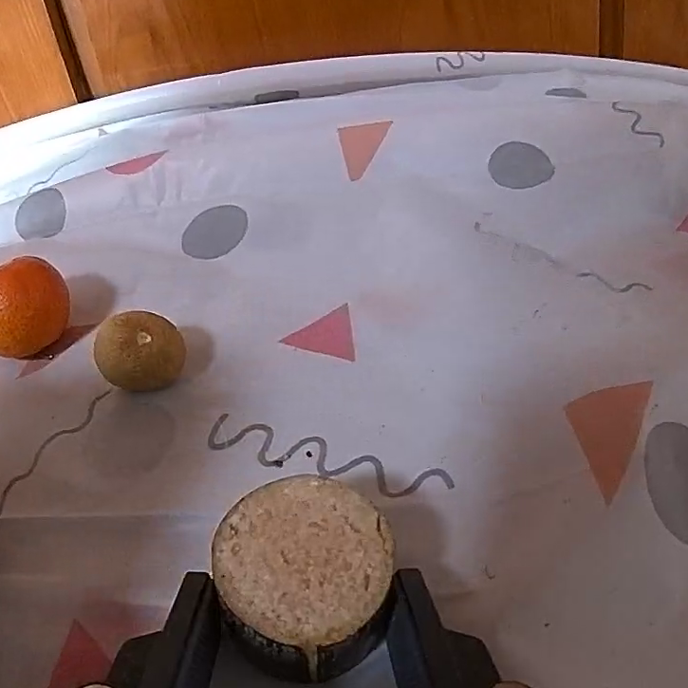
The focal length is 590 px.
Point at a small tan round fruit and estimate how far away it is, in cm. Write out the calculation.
Position in the image: (136, 349)
Edges: (139, 310), (139, 391)
Size in the image = 391 − 310 = 81 px
True size ≈ 2.5 cm
Depth = focal length × true size / size in the image = 590 × 2.5 / 81 = 18.2 cm
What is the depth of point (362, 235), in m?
0.22
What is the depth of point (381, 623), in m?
0.11
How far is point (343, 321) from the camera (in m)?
0.19
